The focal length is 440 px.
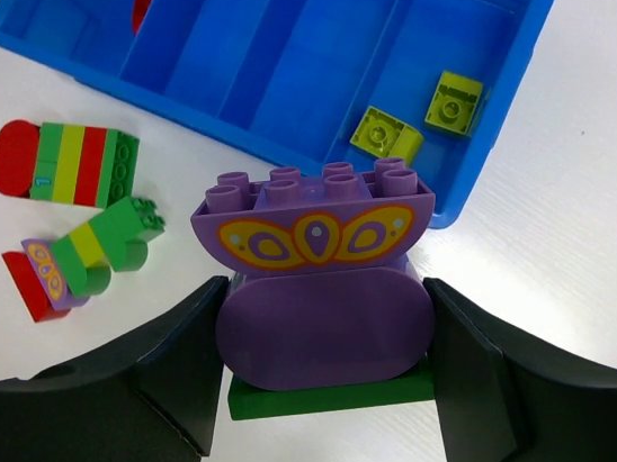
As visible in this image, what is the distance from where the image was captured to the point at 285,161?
27.5cm

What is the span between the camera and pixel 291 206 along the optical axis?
0.112 m

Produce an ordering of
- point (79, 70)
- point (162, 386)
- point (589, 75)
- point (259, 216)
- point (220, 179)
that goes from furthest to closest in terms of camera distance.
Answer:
point (589, 75) > point (79, 70) > point (220, 179) > point (259, 216) > point (162, 386)

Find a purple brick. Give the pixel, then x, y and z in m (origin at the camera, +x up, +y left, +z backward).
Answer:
(318, 286), at (-0.015, -0.003, -0.119)

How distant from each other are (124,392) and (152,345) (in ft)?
0.060

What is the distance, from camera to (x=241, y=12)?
0.368 meters

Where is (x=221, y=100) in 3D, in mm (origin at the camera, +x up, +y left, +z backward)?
(108, 72, -368)

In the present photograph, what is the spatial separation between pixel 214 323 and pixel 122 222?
259mm

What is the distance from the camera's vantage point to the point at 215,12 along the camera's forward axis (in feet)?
1.221

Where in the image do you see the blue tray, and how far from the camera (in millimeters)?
[339, 48], 353 millimeters

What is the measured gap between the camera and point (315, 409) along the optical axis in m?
0.132

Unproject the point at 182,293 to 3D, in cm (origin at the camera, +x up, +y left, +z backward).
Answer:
(-5.2, 10.3, -37.1)

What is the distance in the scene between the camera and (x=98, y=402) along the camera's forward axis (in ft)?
0.210

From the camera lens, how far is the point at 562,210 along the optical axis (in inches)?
12.68

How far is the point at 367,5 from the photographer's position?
1.150 feet

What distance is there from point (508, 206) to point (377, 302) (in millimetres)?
250

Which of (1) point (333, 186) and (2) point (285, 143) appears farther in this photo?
(2) point (285, 143)

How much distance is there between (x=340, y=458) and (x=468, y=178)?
23.5 centimetres

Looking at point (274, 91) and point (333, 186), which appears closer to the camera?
point (333, 186)
